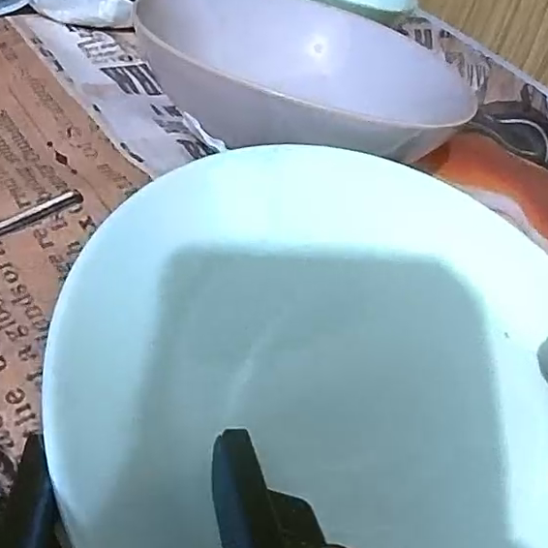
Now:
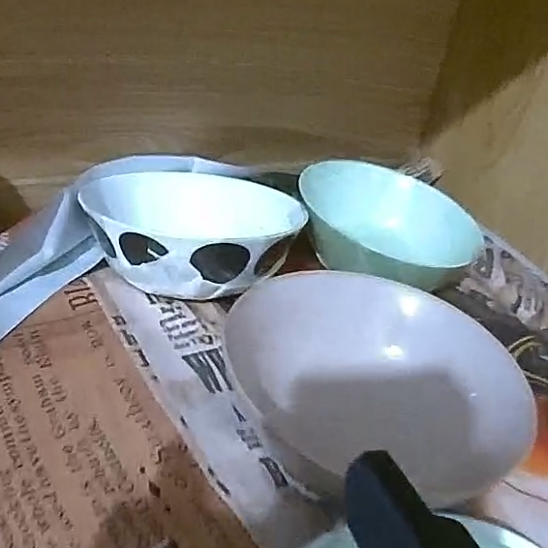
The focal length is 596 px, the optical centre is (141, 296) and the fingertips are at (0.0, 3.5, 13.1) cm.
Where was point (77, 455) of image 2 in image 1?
out of view
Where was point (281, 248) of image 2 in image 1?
out of view
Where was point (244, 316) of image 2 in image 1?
out of view
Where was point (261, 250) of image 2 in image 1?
out of view
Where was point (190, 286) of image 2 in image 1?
[107, 5]
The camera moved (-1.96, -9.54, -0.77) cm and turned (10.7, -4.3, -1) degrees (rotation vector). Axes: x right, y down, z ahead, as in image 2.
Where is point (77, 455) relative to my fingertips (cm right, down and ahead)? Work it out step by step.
Match in image 1: out of view, so can't triangulate
Depth by eye ≈ 26.5 cm
Right of the camera ≈ -2.9 cm
Down from the camera ≈ 7.3 cm
Offset = (right, down, depth) - fingertips = (-2.9, 7.3, 26.5) - (0.0, 3.5, 13.1) = (-2.9, 3.8, 13.4) cm
Between the fingers? no
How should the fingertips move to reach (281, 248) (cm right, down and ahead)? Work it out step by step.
Match in image 1: out of view, so can't triangulate
Depth by eye ≈ 33.7 cm
Right of the camera = (x - centre x) × depth / focal length = (281 - 141) × 33.7 / 596 = 7.9 cm
Down from the camera = (y - centre y) × depth / focal length = (248 - 296) × 33.7 / 596 = -2.7 cm
Offset = (right, down, depth) - fingertips = (7.9, -2.7, 33.7) - (0.0, 3.5, 13.1) = (7.9, -6.2, 20.6) cm
Between the fingers? no
